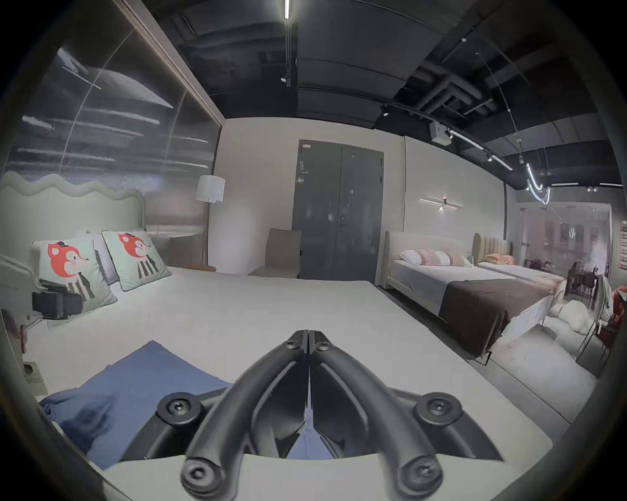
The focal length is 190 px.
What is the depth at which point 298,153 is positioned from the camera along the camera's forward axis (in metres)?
2.69

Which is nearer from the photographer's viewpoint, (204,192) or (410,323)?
(410,323)

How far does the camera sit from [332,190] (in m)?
2.82

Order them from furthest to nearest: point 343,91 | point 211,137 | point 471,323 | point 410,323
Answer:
1. point 211,137
2. point 343,91
3. point 471,323
4. point 410,323

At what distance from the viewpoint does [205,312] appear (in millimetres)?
654

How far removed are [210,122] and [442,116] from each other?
4443 millimetres

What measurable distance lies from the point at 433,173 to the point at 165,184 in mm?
4231

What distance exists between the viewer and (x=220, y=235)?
105.16 inches

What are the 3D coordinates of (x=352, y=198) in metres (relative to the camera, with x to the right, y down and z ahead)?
(0.625, -0.853, 2.862)

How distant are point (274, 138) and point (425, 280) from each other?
2984 millimetres

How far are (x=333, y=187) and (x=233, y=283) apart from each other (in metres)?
2.28

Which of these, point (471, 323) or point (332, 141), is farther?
point (332, 141)

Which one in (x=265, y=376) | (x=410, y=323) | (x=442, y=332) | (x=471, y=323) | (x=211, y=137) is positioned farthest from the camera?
(x=211, y=137)

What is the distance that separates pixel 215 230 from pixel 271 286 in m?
2.09

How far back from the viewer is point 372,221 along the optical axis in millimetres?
2940

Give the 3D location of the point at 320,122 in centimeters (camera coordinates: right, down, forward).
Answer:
(11.2, -217.6, 264.5)

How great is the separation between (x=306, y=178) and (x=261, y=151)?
0.87 meters

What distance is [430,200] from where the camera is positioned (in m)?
2.93

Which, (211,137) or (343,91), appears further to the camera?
(211,137)

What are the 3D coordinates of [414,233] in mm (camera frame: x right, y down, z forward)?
(1784, -328, 2968)

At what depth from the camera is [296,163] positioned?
2.71 metres

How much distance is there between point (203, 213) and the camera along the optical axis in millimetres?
2498

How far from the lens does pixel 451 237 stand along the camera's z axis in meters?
3.06
